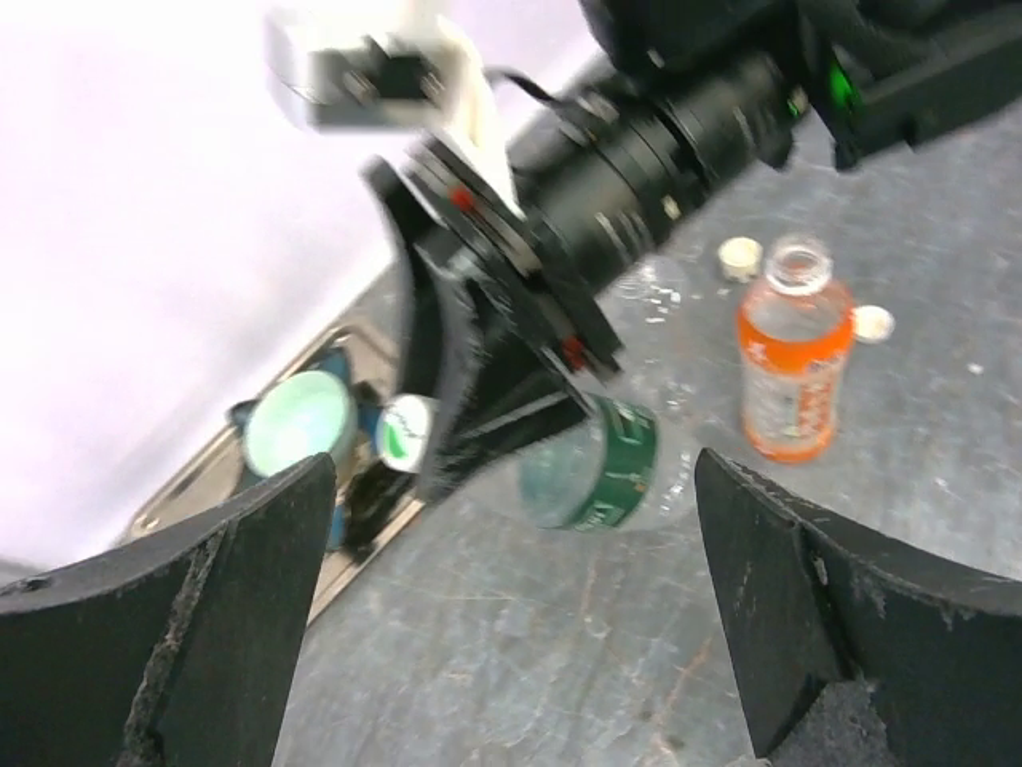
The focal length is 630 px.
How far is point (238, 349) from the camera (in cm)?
69.0
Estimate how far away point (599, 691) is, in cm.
44.9
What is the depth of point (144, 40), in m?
0.50
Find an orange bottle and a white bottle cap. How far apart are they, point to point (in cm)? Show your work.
Orange bottle: at (796, 328), depth ≈ 33.6 cm
White bottle cap: at (740, 254), depth ≈ 56.0 cm
Gap across the image ≈ 9.9 cm
Depth gap = 56.0 - 33.6 = 22.4 cm
Straight-line distance = √(gap across the image² + depth gap²) = √(9.9² + 22.4²) = 24.5 cm
